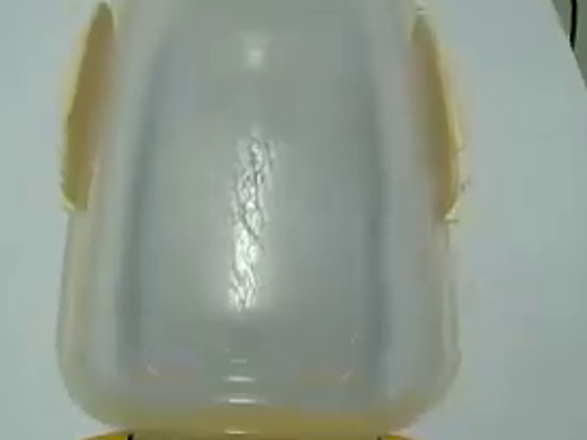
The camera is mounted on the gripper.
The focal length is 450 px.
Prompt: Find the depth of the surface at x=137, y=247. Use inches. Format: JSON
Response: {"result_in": 6.4}

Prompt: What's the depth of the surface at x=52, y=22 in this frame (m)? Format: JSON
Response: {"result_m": 0.215}

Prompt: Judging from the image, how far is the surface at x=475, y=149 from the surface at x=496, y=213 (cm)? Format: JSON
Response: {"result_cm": 3.4}

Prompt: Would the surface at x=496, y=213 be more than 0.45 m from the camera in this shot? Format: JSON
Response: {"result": false}

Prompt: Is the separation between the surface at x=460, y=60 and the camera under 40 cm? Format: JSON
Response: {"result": true}

